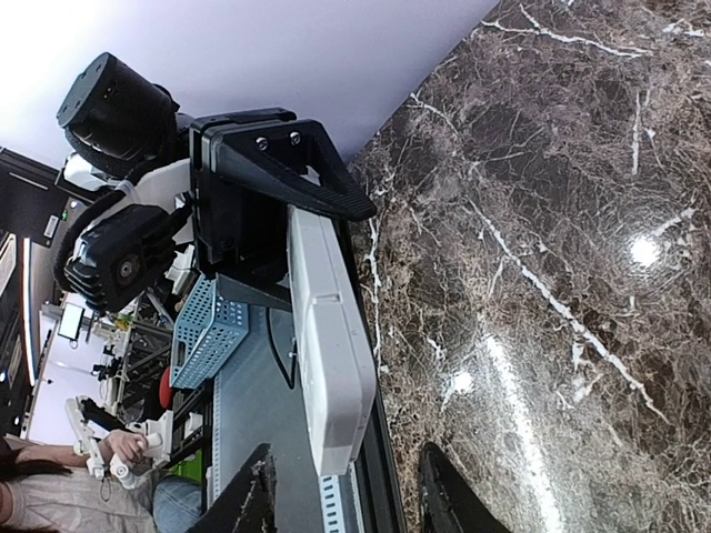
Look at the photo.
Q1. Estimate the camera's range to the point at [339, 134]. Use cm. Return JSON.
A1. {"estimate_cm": 61.5}

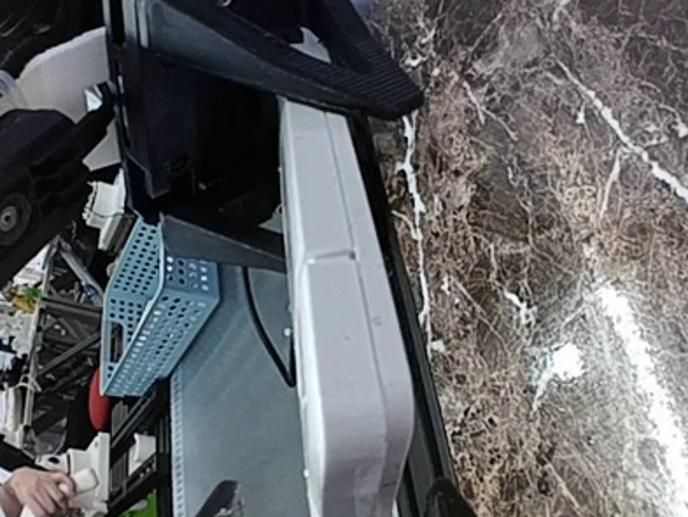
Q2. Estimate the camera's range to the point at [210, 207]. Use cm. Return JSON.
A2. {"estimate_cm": 20.9}

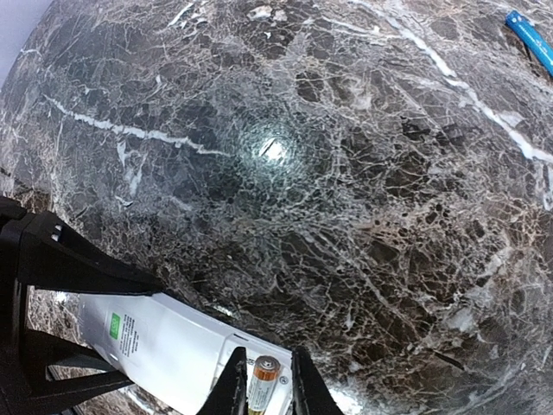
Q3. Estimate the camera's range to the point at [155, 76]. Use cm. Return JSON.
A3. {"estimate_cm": 18.4}

